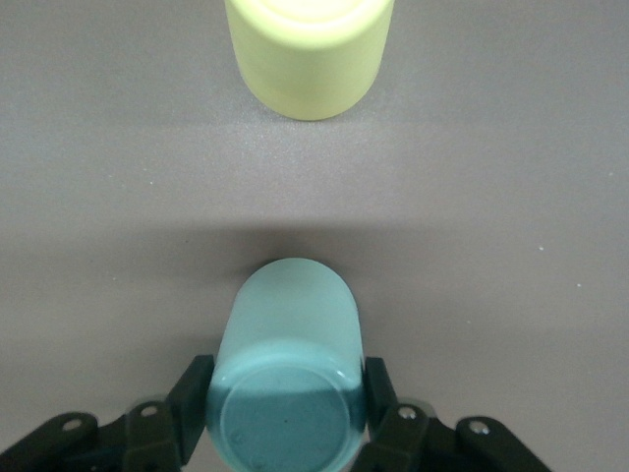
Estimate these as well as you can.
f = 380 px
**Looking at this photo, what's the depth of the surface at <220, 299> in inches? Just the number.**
8.2

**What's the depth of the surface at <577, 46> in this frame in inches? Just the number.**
7.6

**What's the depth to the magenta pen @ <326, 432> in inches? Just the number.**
magenta pen not visible

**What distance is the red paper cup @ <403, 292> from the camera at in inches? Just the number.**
not found

